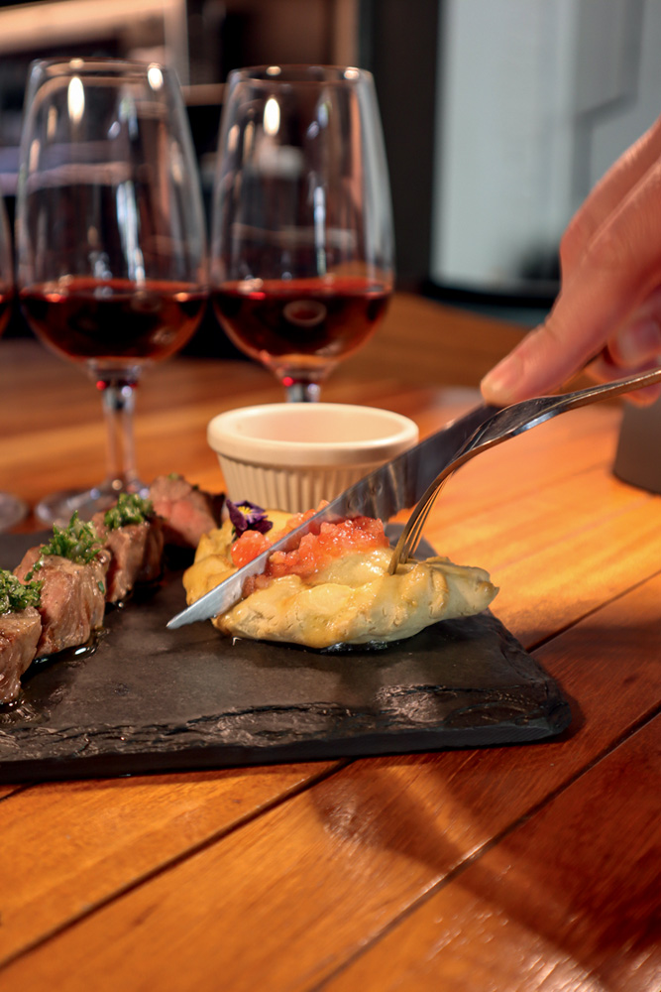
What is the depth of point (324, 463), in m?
0.642
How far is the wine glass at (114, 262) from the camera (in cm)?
68.6
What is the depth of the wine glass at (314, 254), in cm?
70.0
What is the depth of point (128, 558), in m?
0.603
